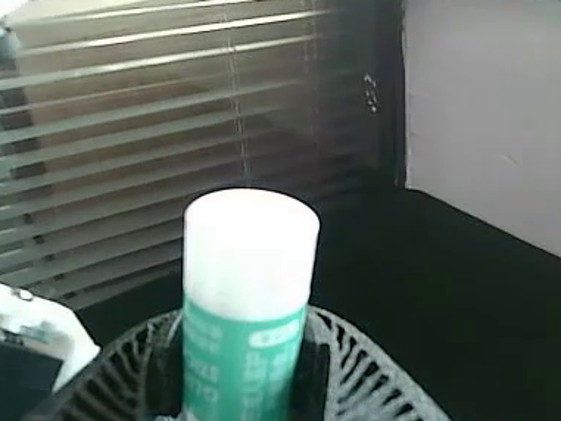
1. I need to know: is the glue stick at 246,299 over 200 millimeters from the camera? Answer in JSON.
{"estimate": false}
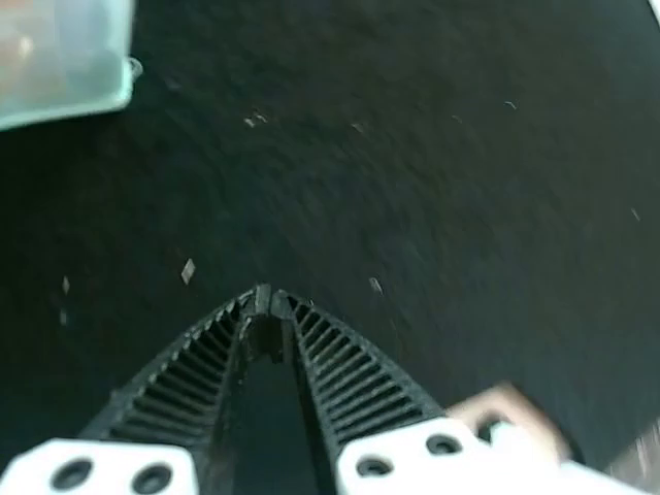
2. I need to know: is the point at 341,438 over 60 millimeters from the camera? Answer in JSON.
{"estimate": true}
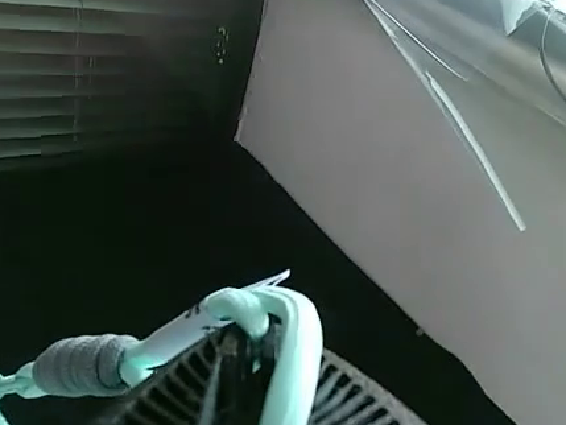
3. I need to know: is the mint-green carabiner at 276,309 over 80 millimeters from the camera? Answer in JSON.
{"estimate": true}
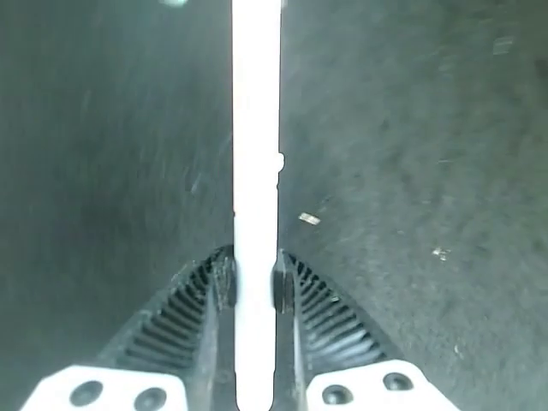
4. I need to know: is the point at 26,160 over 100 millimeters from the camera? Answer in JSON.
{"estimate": true}
